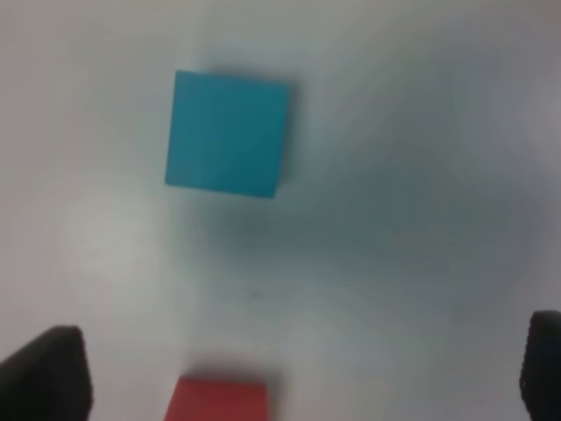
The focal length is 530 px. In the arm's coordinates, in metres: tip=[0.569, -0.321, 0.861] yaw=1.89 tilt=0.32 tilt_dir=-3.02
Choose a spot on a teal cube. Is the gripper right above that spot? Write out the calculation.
Teal cube: pixel (229, 132)
Spot straight below the gripper: (272, 266)
Gap right in the picture ≈ -0.017 m
Gap up in the picture ≈ 0.054 m
Picture right, in the arm's axes = (cos(yaw), sin(yaw)) = (cos(1.89), sin(1.89)) = (-0.314, 0.949)
Picture up, in the arm's axes = (-sin(yaw), cos(yaw)) = (-0.949, -0.314)
Move = gap right * picture right + gap up * picture up = -0.017 * (-0.314, 0.949) + 0.054 * (-0.949, -0.314) = (-0.046, -0.033) m
Target = tip + move = (0.569, -0.321) + (-0.046, -0.033) = (0.523, -0.354) m
Length of the move = sqrt((-0.046)^2 + (-0.033)^2) = 0.057 m
Lined up (within 0.02 m)? 0.057 >= 0.02, so no
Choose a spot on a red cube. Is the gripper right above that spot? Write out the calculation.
Red cube: pixel (216, 398)
Spot straight below the gripper: (272, 266)
Gap right in the picture ≈ -0.024 m
Gap up in the picture ≈ -0.051 m
Picture right, in the arm's axes = (cos(yaw), sin(yaw)) = (cos(1.89), sin(1.89)) = (-0.314, 0.949)
Picture up, in the arm's axes = (-sin(yaw), cos(yaw)) = (-0.949, -0.314)
Move = gap right * picture right + gap up * picture up = -0.024 * (-0.314, 0.949) + (-0.051) * (-0.949, -0.314) = (0.056, -0.007) m
Target = tip + move = (0.569, -0.321) + (0.056, -0.007) = (0.625, -0.328) m
Length of the move = sqrt(0.056^2 + (-0.007)^2) = 0.056 m
Lined up (within 0.02 m)? 0.056 >= 0.02, so no
